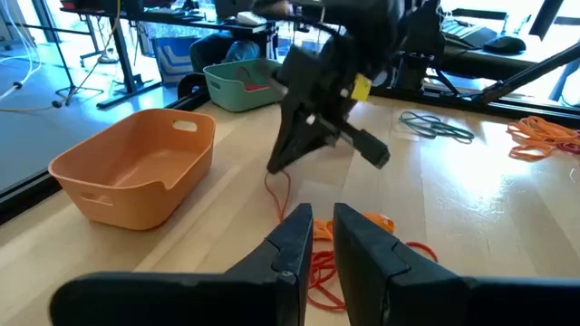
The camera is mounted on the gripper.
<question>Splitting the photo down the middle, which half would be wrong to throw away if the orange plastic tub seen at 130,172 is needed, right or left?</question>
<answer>left</answer>
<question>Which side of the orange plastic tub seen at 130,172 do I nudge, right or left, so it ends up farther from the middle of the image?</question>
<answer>right</answer>
